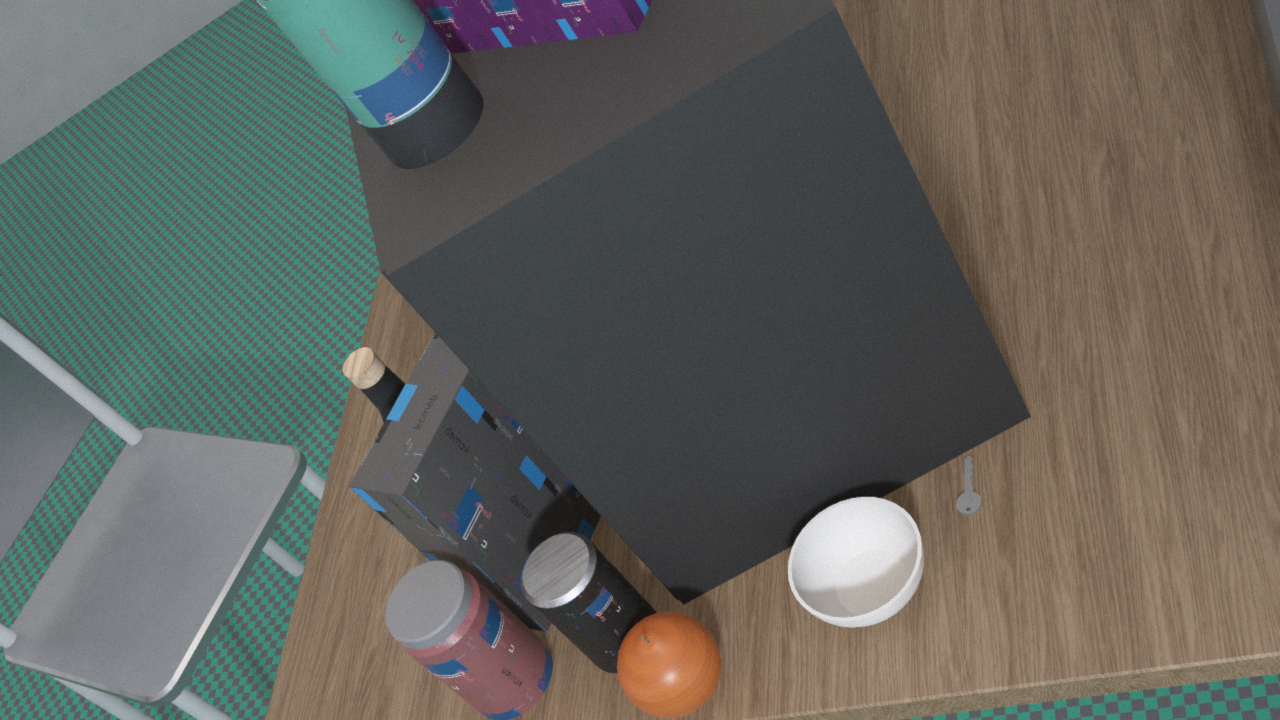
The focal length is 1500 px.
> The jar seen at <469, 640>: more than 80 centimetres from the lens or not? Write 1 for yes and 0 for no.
1
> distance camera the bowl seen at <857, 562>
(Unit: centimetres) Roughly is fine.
118
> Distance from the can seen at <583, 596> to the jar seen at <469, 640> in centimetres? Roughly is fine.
10
